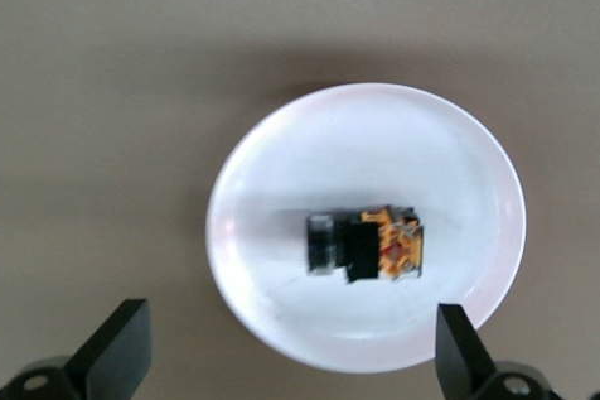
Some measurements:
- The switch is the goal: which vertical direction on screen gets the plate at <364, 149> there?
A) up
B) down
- B
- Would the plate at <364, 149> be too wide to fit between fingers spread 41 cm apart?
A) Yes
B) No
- B
